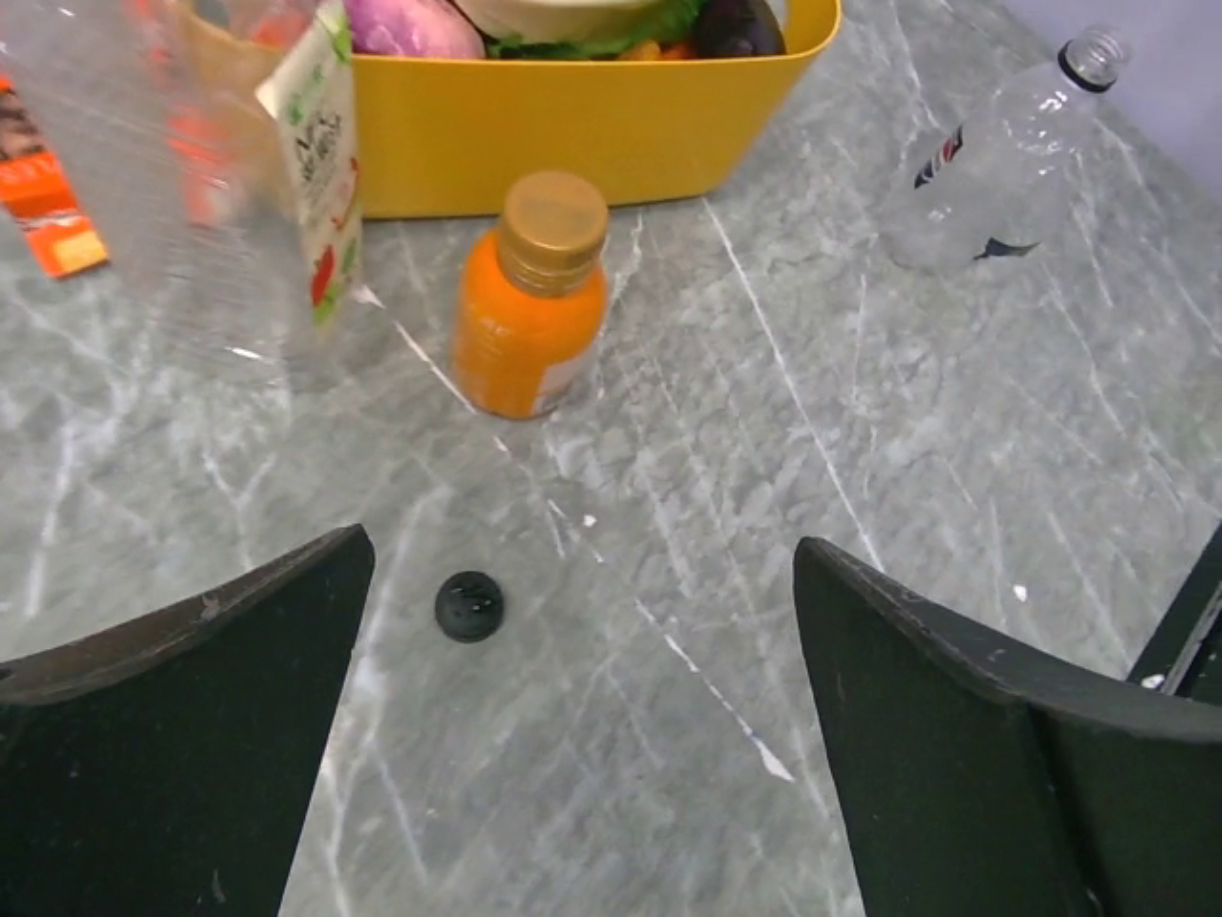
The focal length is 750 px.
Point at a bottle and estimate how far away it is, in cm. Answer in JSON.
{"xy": [531, 300], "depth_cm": 29.2}
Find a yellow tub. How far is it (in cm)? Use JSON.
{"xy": [451, 128], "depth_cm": 32.7}
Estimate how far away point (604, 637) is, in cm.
34.2
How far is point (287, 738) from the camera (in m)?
0.113
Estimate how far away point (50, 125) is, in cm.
21.9
